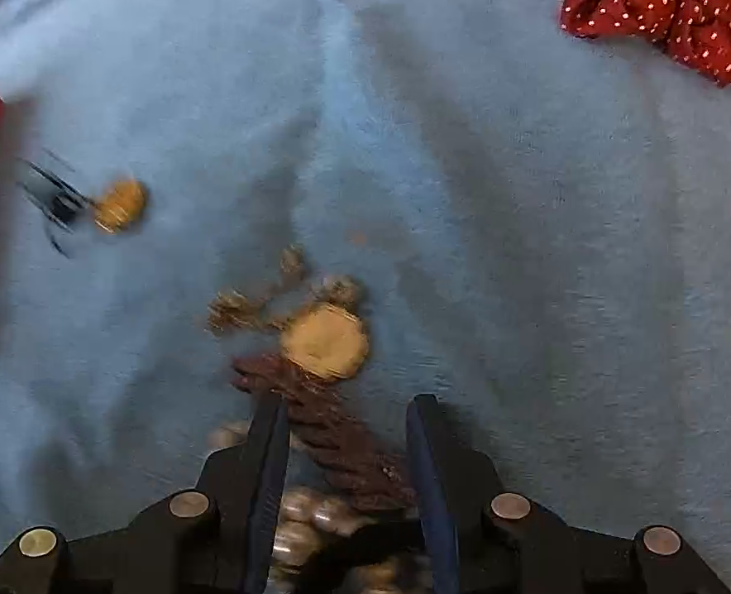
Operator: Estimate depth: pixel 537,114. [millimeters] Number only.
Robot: 168
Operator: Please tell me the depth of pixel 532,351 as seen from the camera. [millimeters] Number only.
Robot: 131
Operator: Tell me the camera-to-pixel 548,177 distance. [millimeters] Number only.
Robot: 155
